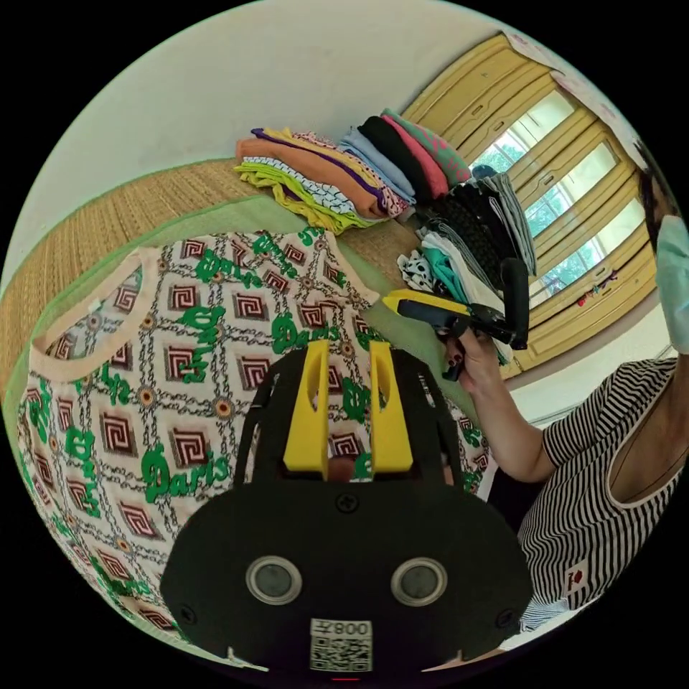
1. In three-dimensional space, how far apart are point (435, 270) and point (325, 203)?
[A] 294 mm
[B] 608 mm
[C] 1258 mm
[A] 294 mm
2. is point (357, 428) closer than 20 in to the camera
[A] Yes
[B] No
[A] Yes
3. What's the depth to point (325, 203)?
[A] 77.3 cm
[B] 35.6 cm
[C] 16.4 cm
[B] 35.6 cm
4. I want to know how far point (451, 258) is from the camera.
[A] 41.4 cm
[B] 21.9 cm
[A] 41.4 cm
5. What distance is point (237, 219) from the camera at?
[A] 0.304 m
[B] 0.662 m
[A] 0.304 m
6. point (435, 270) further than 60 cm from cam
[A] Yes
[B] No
[B] No
